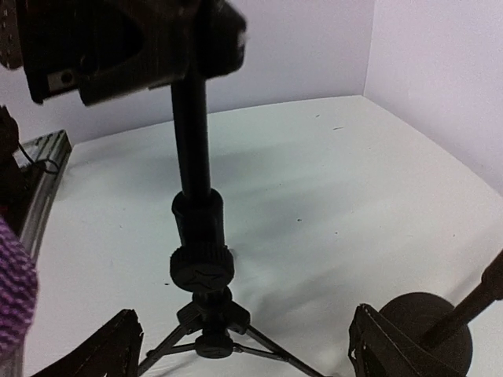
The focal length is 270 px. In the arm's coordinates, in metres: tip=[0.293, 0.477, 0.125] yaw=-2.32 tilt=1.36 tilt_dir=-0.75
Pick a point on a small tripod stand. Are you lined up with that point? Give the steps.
Small tripod stand: pixel (203, 262)
Going straight down, the gripper lands: below the picture
Error right in the picture ~ -0.015 m
Error up in the picture ~ 0.018 m
Picture right, in the arm's axes = (cos(yaw), sin(yaw)) = (cos(-2.32), sin(-2.32)) = (-0.681, -0.732)
Picture up, in the arm's axes = (-sin(yaw), cos(yaw)) = (0.732, -0.681)
Move = error right * picture right + error up * picture up = -0.015 * (-0.681, -0.732) + 0.018 * (0.732, -0.681) = (0.023, -0.001) m
Target = tip + move = (0.293, 0.477) + (0.023, -0.001) = (0.316, 0.476) m
Length of the move = sqrt(0.023**2 + (-0.001)**2) = 0.023 m
Lined up (within 0.02 m)? 0.023 >= 0.02, so no
